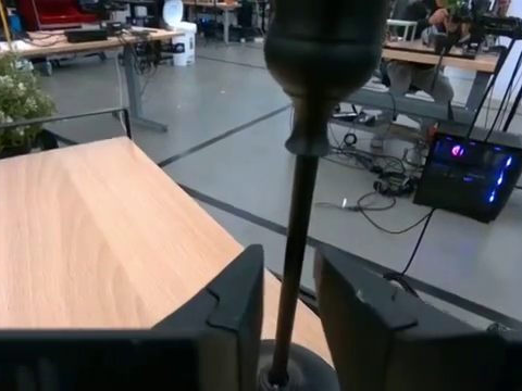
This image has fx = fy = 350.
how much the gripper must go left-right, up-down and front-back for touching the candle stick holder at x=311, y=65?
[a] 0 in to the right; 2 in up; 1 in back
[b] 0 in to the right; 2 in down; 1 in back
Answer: [a]
